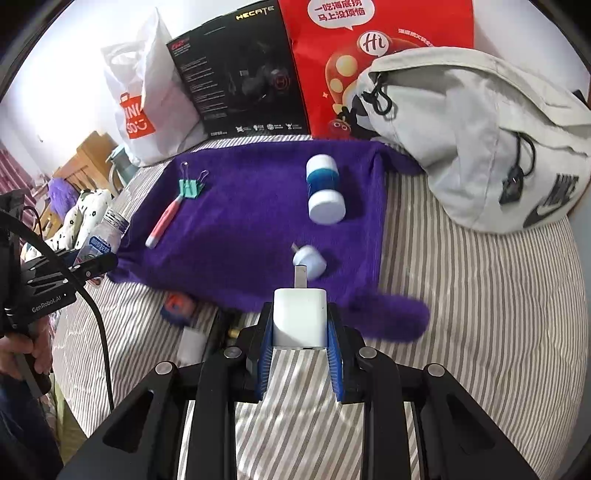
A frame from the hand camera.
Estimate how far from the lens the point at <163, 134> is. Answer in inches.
13.2 in
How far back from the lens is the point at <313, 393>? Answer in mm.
158 mm
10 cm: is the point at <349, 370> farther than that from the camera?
no
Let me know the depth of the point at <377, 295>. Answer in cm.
14.9 cm
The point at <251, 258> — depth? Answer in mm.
230 mm
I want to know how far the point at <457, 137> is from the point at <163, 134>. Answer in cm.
45.7 cm
